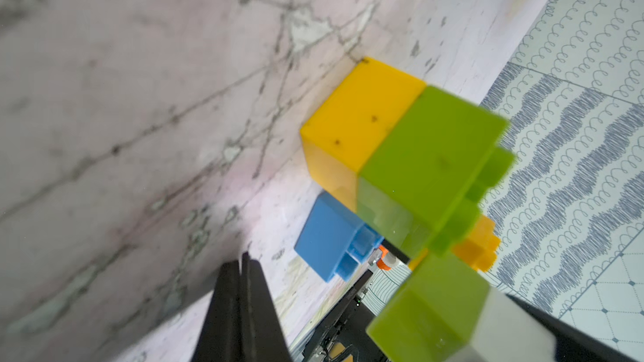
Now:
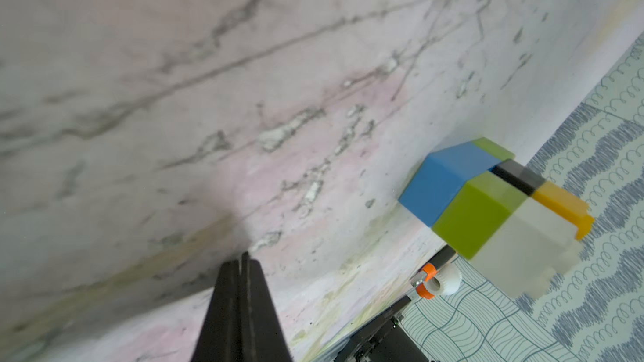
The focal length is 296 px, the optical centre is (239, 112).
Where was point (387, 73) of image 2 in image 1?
[228, 163]
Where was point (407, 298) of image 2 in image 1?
[370, 272]
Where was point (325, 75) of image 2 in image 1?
[101, 220]
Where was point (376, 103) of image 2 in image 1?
[230, 191]
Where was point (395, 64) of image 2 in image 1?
[238, 149]
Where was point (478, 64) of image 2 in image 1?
hidden
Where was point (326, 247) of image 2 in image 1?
hidden
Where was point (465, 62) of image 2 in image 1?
hidden
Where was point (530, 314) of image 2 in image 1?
hidden
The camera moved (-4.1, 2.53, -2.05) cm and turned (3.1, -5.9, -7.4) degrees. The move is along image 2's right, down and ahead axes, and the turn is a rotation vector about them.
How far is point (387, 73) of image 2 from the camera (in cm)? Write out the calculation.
Match in image 1: (228, 163)
Lens distortion: small
Corrected for the turn = (228, 163) rotated by (-3.1, 5.9, 7.4) degrees = (251, 180)
Shift in x = 251 − 387 = -136 px
Pixels from centre = 251 − 239 = 12 px
Depth = (focal length × move right − pixels from centre × move ahead) ÷ shift = (296 × (-4.1) − 12 × (-2.05)) ÷ (-136) = (-1213.6 − (-24.6)) ÷ (-136) = -1189 ÷ (-136) = 8.7 cm
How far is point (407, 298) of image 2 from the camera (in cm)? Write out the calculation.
Match in image 1: (370, 272)
Lens distortion: small, but non-square pixels can throw off triangulation
Depth ≈ 49.1 cm
